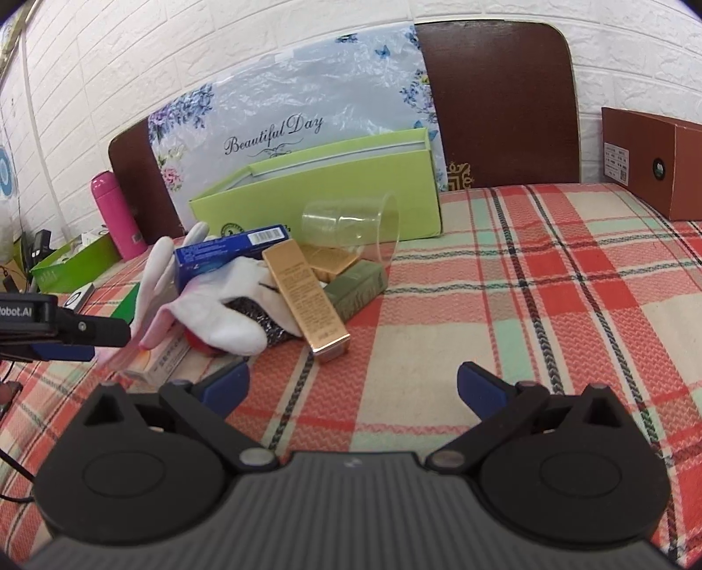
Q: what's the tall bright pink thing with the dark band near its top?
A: it looks like a pink bottle or flask.
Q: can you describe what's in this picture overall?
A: a black gripper with blue pads reaches over a table with a red, green and cream plaid cloth. there's a pile of small boxes, a pale glove and a clear cup in front of a light green box, with a pink bottle off to the left. behind the table are dark brown chair backs and a white brick-patterned wall.
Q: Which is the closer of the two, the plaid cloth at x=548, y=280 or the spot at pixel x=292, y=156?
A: plaid cloth at x=548, y=280
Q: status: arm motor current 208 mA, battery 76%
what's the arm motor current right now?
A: 208 mA
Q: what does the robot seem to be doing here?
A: probably picking up or sorting items from a pile
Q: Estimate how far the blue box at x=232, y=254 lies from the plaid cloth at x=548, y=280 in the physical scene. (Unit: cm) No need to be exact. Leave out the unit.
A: 26
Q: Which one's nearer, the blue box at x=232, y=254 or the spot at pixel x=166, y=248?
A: spot at pixel x=166, y=248
